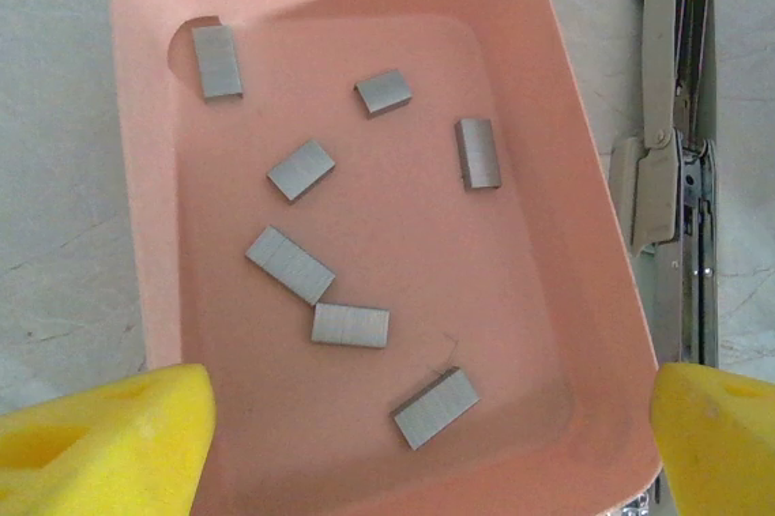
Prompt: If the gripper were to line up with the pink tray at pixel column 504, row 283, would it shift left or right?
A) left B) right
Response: B)

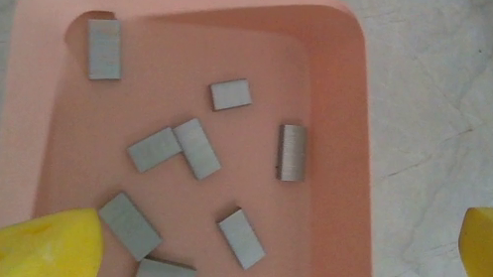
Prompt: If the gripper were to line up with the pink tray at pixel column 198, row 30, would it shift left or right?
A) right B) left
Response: B)

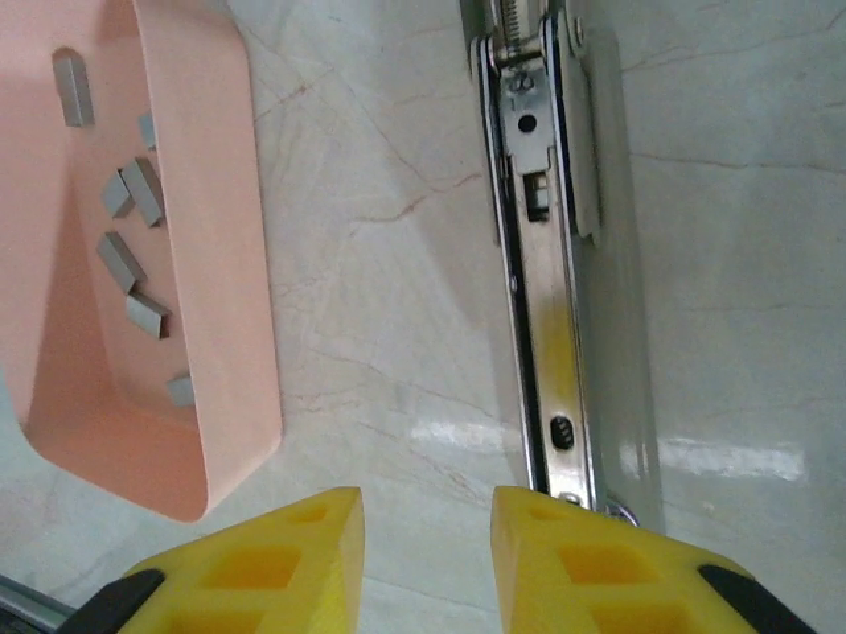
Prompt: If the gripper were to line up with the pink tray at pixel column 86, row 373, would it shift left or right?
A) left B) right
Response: A)

